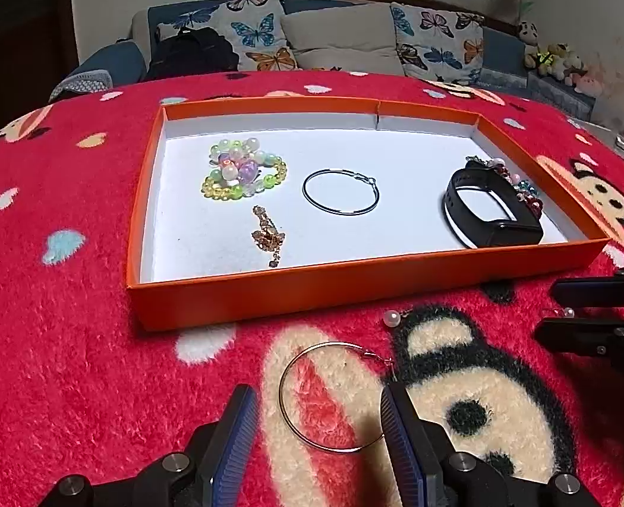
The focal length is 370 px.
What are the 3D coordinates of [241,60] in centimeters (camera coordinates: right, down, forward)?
(-30.3, -84.3, 141.3)

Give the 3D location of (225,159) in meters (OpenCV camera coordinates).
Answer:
(-0.054, -0.060, 0.223)

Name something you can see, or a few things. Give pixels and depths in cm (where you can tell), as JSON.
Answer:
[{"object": "small pearl earring", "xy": [391, 320], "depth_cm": 16.2}, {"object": "dark hoop", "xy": [340, 192]}, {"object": "bead bracelet", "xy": [242, 175]}, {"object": "big gold hoop", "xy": [331, 398]}, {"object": "small gold charm", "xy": [268, 235], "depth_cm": 19.7}]

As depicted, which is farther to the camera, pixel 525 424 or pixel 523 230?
pixel 523 230

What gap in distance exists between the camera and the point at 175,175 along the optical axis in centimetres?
23.4

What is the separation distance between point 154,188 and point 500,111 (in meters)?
0.458

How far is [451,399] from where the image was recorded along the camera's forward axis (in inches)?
5.39

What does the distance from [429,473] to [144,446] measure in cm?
10.3

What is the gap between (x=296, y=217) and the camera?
0.212 m

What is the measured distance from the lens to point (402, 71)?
5.608 feet

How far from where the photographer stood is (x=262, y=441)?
0.394ft

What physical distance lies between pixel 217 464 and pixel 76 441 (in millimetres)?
84

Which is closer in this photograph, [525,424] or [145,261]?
[525,424]

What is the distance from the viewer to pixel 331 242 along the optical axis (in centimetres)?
20.0

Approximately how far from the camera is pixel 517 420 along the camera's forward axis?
0.129 meters

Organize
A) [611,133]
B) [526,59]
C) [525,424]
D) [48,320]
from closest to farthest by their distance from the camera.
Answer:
[525,424] → [48,320] → [611,133] → [526,59]

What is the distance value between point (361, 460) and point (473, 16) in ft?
7.578

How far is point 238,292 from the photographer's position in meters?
0.143
